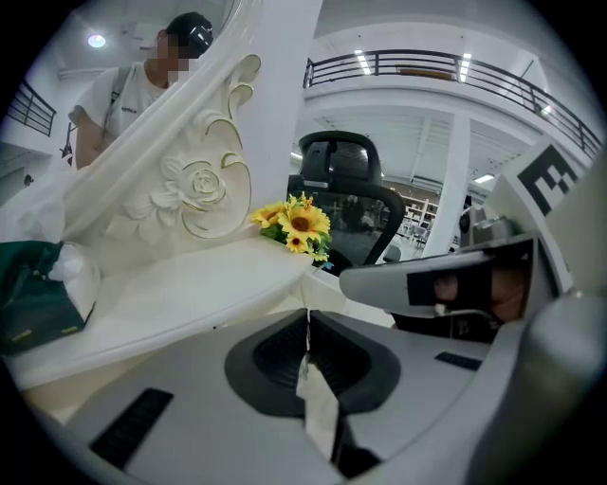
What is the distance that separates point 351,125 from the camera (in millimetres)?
2341

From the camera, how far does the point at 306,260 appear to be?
226 mm

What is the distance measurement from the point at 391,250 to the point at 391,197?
1.584ft

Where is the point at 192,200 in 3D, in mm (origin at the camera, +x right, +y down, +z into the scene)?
(-144, -53, 149)

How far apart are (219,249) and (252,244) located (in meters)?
0.058

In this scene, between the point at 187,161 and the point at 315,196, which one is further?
the point at 315,196

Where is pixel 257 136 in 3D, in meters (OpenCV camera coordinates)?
(-0.097, -0.211, 0.240)

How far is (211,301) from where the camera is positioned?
0.381 feet

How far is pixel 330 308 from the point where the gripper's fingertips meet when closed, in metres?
0.103

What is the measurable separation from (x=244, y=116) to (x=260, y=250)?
247mm

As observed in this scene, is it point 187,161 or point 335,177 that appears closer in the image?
point 187,161

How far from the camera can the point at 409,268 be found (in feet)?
0.238

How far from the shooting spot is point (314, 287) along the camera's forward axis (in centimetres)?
21.4

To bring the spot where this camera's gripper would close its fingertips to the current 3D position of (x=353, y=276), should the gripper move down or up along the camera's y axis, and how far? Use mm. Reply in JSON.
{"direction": "up", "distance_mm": 27}

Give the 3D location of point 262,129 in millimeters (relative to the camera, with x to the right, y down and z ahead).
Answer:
(-89, -230, 240)

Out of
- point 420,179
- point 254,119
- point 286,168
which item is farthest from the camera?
point 420,179

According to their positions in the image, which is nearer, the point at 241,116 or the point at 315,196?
the point at 241,116

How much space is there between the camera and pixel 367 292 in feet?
0.314

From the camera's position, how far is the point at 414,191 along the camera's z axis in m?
3.910

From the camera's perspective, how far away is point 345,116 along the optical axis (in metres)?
2.024

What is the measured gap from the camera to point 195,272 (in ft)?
0.486

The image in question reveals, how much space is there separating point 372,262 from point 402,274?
0.449 m

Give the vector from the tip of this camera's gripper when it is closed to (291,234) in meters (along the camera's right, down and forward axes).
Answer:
(-0.032, -0.066, 0.123)

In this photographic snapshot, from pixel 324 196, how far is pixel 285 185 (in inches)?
5.48

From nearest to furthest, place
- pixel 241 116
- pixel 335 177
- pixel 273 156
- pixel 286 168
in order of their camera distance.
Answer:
pixel 241 116 → pixel 273 156 → pixel 286 168 → pixel 335 177

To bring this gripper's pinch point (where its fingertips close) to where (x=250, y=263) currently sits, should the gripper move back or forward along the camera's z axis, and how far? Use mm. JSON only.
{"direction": "forward", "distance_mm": 81}

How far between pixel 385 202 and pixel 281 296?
13.82 inches
